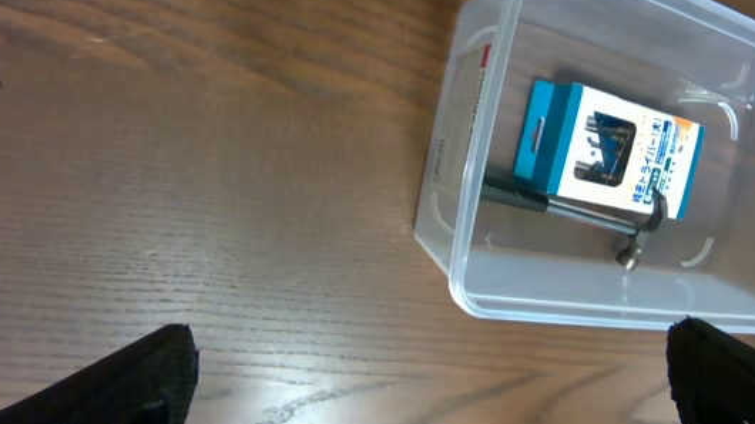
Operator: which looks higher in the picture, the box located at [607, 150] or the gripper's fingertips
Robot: In the picture, the box located at [607, 150] appears higher than the gripper's fingertips.
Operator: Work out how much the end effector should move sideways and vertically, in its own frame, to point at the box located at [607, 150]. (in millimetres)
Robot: The in-plane displacement from the gripper axis to the box located at [607, 150] amounts to 110 millimetres right and 51 millimetres down.
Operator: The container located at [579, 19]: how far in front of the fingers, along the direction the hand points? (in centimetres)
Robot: About 26.1 centimetres, forward only.
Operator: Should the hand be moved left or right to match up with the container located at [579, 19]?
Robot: I'm going with right.
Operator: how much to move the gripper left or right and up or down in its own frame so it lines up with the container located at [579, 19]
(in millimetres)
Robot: The gripper should go 89 millimetres right and 31 millimetres up.
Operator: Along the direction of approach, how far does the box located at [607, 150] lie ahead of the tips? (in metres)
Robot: About 0.227 metres, forward only.
